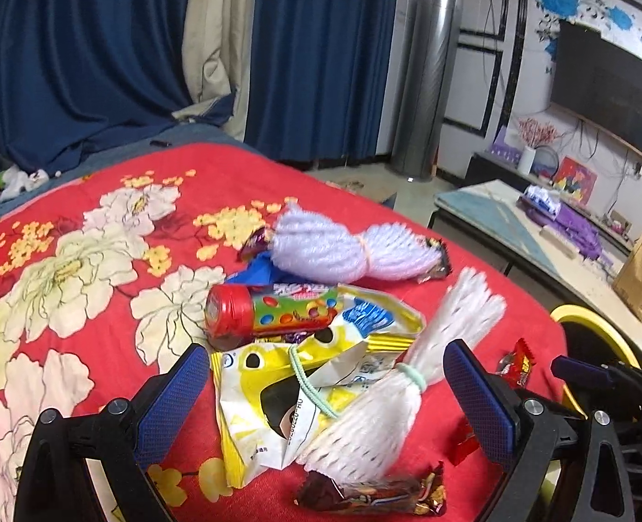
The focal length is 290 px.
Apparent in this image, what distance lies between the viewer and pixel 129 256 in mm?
226

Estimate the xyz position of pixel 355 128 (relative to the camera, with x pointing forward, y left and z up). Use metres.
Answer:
(2.066, -0.270, 1.035)

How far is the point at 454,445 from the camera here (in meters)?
0.13

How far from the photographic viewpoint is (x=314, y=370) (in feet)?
0.38

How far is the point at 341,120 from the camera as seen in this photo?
197.1 centimetres

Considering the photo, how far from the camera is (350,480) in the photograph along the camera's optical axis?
0.10 metres

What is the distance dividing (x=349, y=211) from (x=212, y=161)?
0.27 m

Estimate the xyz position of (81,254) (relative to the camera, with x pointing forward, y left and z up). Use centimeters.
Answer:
(21.6, 24.2, 0.9)

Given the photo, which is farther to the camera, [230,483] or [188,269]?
[188,269]

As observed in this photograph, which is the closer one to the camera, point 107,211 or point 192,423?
point 192,423

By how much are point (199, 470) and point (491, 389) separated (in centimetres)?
13.7

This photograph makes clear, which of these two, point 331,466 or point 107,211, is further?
point 107,211

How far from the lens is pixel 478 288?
0.469 ft

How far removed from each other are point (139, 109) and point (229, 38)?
2.015ft

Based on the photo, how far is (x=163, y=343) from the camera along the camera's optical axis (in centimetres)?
16.7

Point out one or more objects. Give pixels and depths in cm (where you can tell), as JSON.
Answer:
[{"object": "lilac foam net", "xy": [341, 251]}, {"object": "red-capped candy tube", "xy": [267, 315], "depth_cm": 15.1}, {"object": "brown wrapper", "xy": [374, 491], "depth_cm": 8.9}, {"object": "low table", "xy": [500, 215], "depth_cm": 84.2}, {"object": "white foam net", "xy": [397, 386]}, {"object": "red flowered blanket", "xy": [66, 233]}]

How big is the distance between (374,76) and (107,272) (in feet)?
7.28

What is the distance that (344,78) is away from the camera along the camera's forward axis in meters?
1.76
